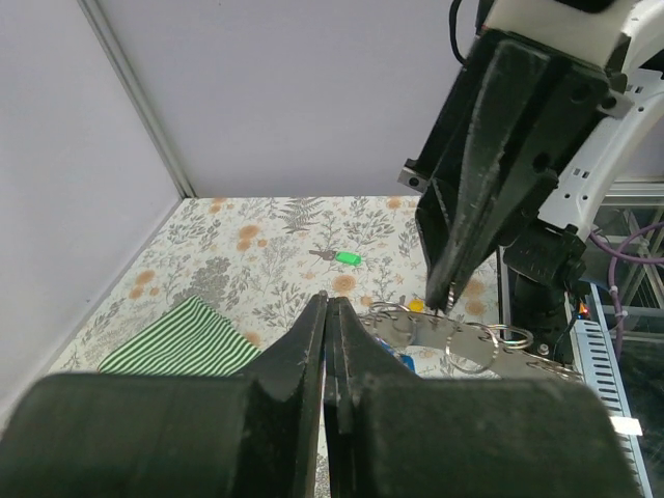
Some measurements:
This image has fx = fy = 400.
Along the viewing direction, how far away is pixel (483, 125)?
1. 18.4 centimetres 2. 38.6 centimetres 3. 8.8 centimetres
1
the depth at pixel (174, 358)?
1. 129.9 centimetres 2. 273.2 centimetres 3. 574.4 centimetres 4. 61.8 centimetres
4
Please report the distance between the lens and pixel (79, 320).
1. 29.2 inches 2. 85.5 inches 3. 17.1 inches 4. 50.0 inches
1
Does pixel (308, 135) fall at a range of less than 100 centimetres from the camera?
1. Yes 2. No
1
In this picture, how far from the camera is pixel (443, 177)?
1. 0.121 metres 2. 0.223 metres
2
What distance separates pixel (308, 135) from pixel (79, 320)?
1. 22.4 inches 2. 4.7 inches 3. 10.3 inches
1
